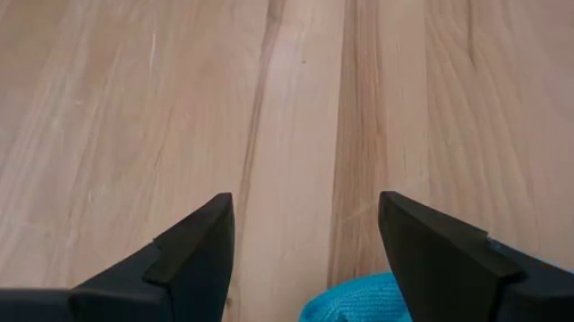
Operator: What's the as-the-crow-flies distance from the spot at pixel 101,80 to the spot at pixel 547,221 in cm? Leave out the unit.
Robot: 26.8
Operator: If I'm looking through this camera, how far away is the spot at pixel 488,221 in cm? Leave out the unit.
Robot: 19.5
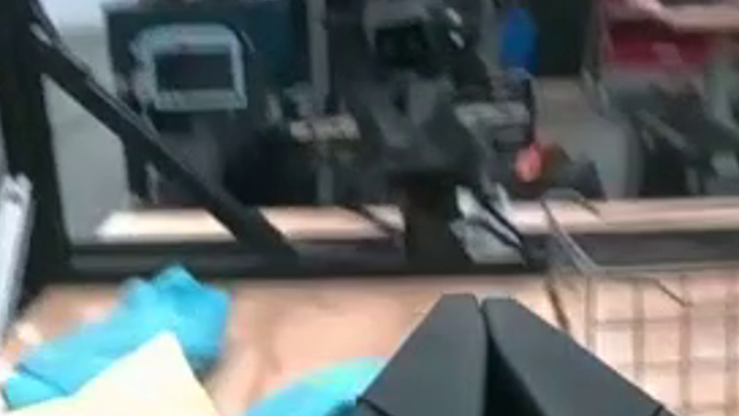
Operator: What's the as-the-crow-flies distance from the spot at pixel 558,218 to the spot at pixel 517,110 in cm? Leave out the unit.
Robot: 29.0
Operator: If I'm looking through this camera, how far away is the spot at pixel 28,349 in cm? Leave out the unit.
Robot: 72.2
